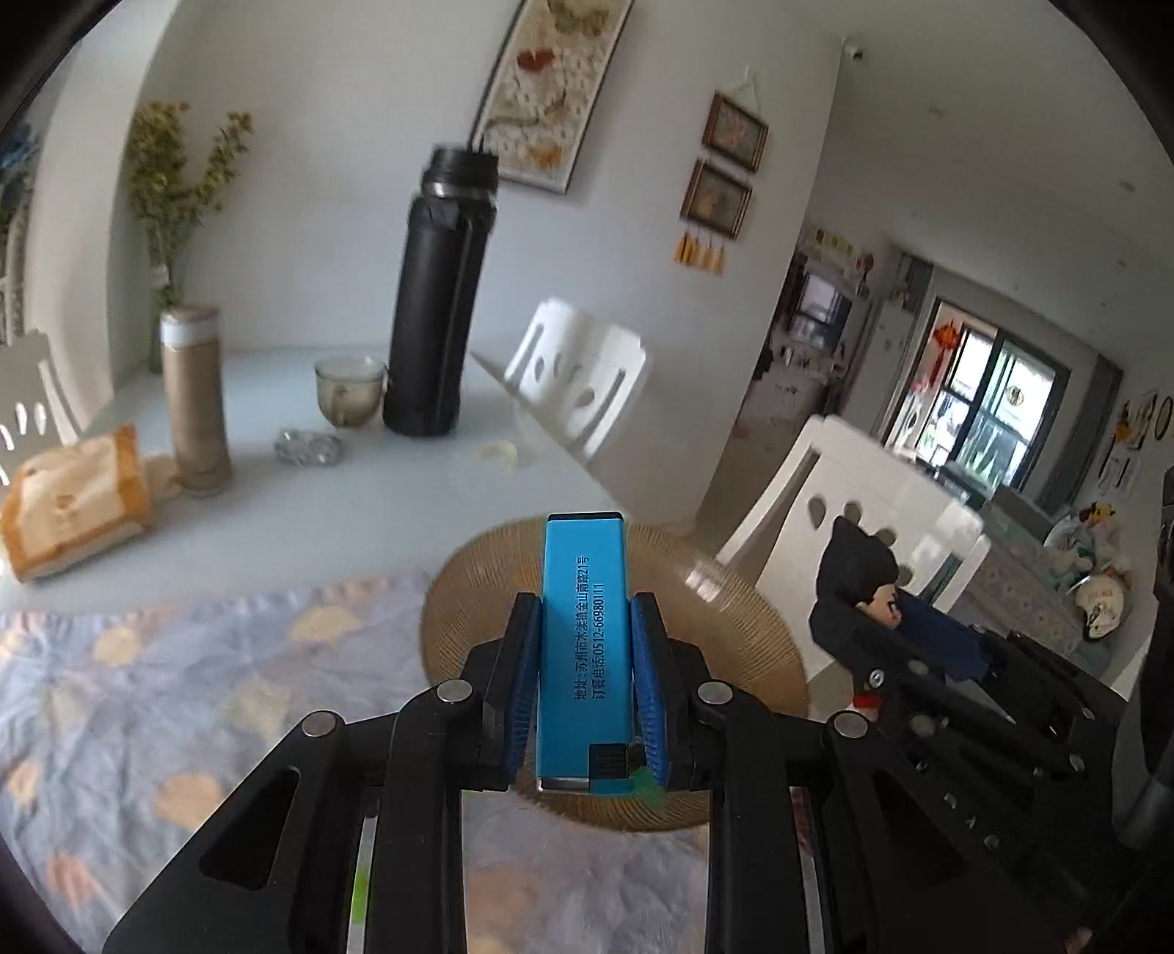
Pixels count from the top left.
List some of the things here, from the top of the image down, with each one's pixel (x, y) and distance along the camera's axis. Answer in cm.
1. framed picture: [738, 135], 98.7 cm
2. framed picture: [715, 200], 110.7 cm
3. black thermos bottle: [452, 218], 43.8 cm
4. white chair: [580, 375], 82.7 cm
5. glass cup: [350, 390], 52.0 cm
6. clear glass ashtray: [300, 448], 47.7 cm
7. white chair: [833, 469], 63.9 cm
8. brown glass plate: [703, 602], 36.1 cm

